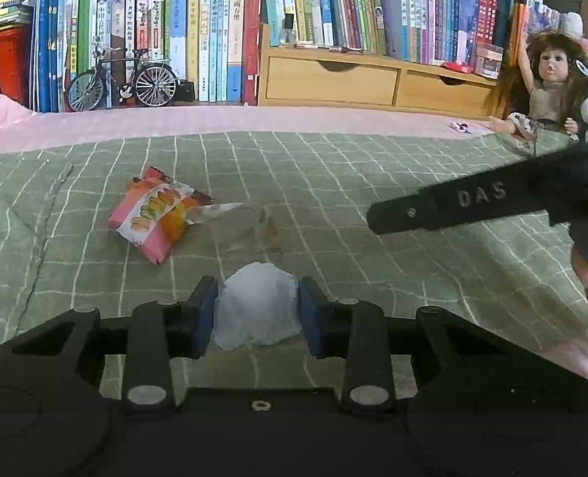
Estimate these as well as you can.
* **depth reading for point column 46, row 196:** 263 millimeters.
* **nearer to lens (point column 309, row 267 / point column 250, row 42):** Point column 309, row 267.
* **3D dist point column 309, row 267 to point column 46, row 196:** 218 millimeters.
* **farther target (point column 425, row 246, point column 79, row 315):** Point column 425, row 246.
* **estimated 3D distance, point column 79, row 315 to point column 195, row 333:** 31 millimeters.
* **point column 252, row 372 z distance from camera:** 170 millimeters.
